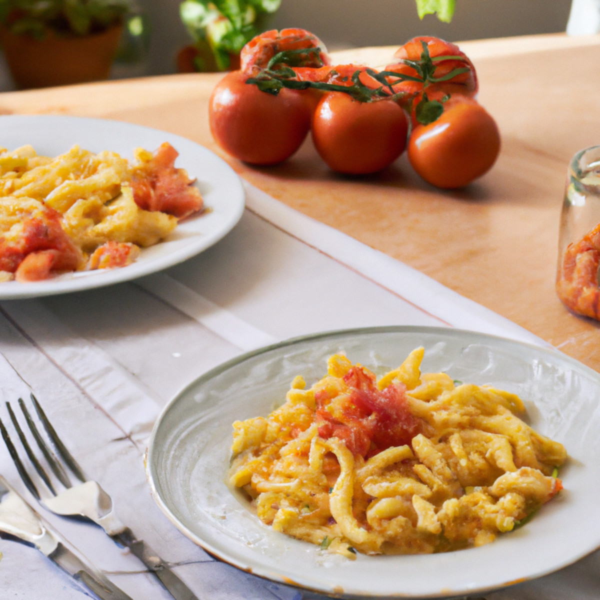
| range to the chopped tomato piece at column 368, row 415 | 470 millimeters |
| the chopped tomato piece at column 368, row 415 - width | 45 millimeters |
| farther one between the red ripe tomato at column 257, row 120 and the fork tine at column 29, row 450 | the red ripe tomato |
| the red ripe tomato at column 257, row 120 estimated length | 76 millimeters |
